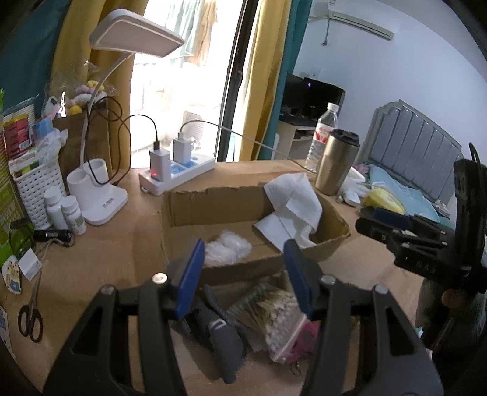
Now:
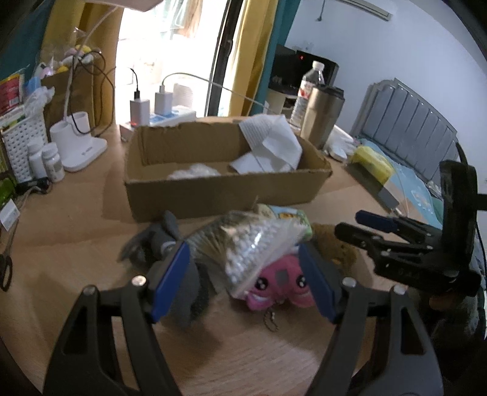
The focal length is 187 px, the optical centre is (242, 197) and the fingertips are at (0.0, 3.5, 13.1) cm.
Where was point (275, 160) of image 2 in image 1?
[298, 221]
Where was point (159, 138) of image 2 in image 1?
[186, 203]
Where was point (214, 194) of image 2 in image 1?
[247, 269]
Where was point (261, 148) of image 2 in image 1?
[284, 209]
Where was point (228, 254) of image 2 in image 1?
[267, 328]
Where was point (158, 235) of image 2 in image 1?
[203, 311]
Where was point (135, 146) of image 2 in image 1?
[163, 212]
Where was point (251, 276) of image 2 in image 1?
[286, 343]
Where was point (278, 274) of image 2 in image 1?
[304, 335]
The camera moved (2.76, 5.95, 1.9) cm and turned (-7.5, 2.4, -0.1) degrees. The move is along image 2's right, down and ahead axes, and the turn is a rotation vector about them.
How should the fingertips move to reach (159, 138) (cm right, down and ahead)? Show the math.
Same point in image 1: (186, 203)
Lens distortion: too large to triangulate
Depth by eye ~ 24.3 cm
Right of the camera ~ -12.1 cm
Down from the camera ~ -8.5 cm
From the fingertips = (right, down, depth) - fingertips = (-12.1, -8.5, 24.3) - (0.0, 3.5, 13.1) = (-12.1, -12.0, 11.2) cm
Between the fingers? no
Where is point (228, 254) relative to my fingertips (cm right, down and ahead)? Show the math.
Same point in image 1: (267, 328)
Lens distortion: too large to triangulate
Depth by eye ~ 13.9 cm
Right of the camera ~ -1.1 cm
Down from the camera ~ 4.5 cm
From the fingertips = (right, down, depth) - fingertips = (-1.1, 4.5, 13.9) - (0.0, 3.5, 13.1) = (-1.1, 1.0, 0.8) cm
Between the fingers? maybe
